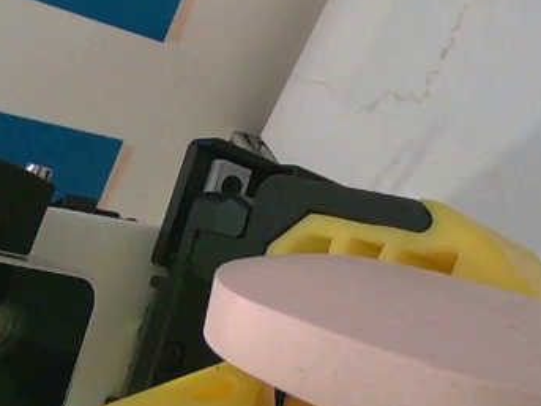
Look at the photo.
**how far away is the surface at column 109, row 267 from the camera in this shot
Give it in cm. Reply in plain English.**
I'd estimate 14.9 cm.

**how far away is the surface at column 248, row 305 from the camera in this shot
Give it in cm. Reply in plain English.**
I'd estimate 7.3 cm.

**how far away is the surface at column 398, row 228 from the camera in this shot
Give it in cm. Reply in plain English.**
I'd estimate 11.3 cm.

**how far away is the surface at column 311, row 207 from the camera in this shot
Give it in cm. Reply in plain English.**
I'd estimate 12.5 cm.

**how far away is the surface at column 298, row 101 from the camera in this shot
Give it in cm. Reply in plain English.**
I'd estimate 65.9 cm.

